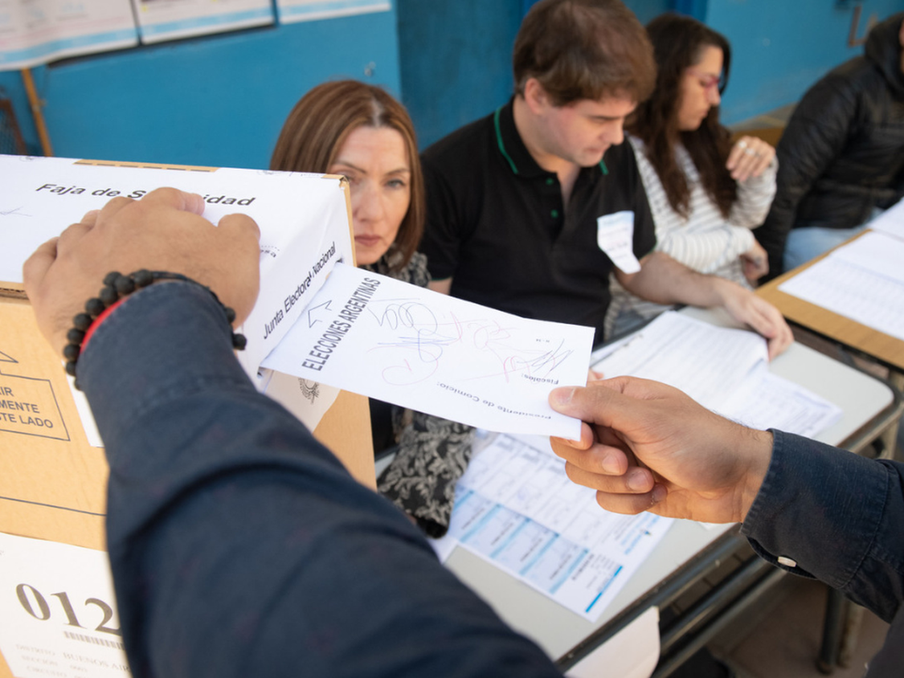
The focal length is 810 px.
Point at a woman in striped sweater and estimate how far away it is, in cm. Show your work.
Pixel: (696, 165)
Opposite edges: (664, 308), (691, 18)
Apparent size = √((691 - 664)² + (308 - 18)²) = 291 px
Actual size ≈ 54.2 cm
Distance = focal length · actual size / apparent size = 810 · 54.2 / 291 = 150.9 cm
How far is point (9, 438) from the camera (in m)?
0.49
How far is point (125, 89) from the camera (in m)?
1.63
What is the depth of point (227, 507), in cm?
36.6
